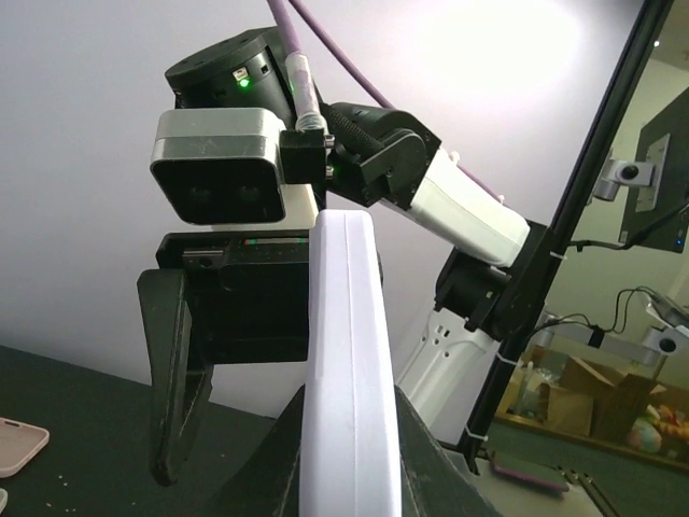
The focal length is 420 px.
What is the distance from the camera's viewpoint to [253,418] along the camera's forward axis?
0.723 metres

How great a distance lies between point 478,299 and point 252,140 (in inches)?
14.05

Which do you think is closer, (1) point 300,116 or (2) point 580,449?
(1) point 300,116

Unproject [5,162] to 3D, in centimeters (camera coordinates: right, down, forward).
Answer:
(-56.5, -16.5, 69.4)

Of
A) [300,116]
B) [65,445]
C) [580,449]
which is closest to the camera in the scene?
[300,116]

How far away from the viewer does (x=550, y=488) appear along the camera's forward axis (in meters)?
0.777

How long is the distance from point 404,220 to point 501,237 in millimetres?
347

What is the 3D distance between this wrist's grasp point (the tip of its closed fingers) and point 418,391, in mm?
384

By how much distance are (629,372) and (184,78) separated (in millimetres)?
3307

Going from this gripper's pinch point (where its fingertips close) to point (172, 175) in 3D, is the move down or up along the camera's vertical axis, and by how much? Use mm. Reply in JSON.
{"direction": "up", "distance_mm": 62}

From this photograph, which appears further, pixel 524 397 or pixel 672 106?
pixel 524 397

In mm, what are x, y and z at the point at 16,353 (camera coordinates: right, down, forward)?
(-544, 153, 691)

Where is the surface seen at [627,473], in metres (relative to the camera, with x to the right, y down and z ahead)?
(1.737, 1.310, 2.584)

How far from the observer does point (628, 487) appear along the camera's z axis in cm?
242.2

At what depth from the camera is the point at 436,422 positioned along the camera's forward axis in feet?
2.651

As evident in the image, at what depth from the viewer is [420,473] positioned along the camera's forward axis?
0.216 feet

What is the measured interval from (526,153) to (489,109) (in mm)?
97

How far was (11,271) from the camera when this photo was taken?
735mm

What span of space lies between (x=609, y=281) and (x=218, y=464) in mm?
2661

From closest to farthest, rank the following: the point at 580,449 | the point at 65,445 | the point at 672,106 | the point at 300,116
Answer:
the point at 300,116 < the point at 65,445 < the point at 672,106 < the point at 580,449

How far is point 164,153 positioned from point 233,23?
630 millimetres

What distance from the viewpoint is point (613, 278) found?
255.2cm

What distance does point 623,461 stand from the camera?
2.715m

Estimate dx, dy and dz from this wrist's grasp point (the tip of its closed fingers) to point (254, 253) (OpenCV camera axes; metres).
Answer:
(-0.041, -0.037, 0.092)

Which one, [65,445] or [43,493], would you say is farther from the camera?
[65,445]

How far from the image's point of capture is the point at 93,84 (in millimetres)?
671

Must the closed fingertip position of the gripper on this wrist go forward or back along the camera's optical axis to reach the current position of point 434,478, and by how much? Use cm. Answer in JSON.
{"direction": "back", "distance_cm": 3.9}
